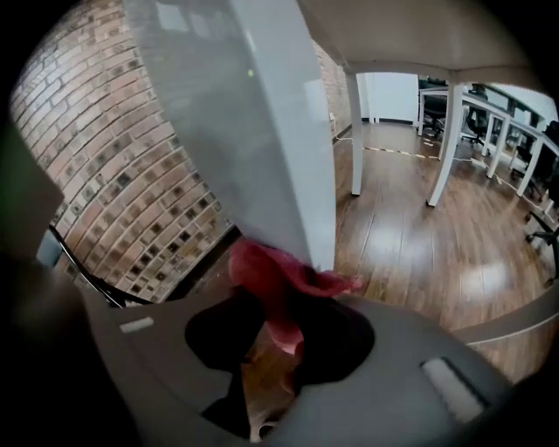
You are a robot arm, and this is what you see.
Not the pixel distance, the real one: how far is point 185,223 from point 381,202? ~111.1 centimeters
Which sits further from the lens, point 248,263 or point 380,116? point 380,116
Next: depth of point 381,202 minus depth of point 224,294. ~63.6 centimeters
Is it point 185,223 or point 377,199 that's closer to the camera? point 185,223
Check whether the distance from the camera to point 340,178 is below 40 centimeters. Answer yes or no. no
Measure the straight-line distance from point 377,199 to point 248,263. ~92.5 centimeters
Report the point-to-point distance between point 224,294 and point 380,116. ~383.1 centimeters
